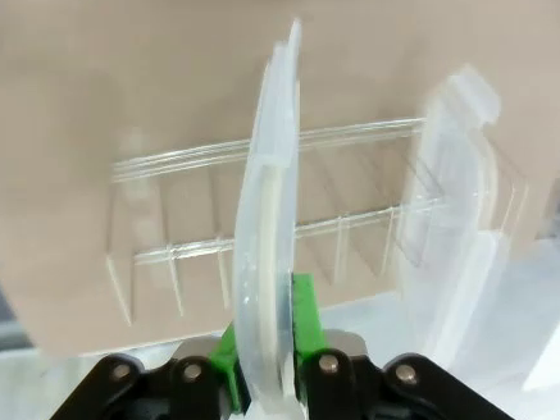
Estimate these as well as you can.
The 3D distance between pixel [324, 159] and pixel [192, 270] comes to 16 centimeters.
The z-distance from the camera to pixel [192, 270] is 42 centimeters.
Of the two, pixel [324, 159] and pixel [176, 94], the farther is pixel [324, 159].
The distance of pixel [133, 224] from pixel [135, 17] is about 17 centimeters.
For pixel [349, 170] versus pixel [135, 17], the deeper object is pixel [349, 170].
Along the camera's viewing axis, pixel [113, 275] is 41 centimeters out.
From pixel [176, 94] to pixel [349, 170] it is 16 centimeters.
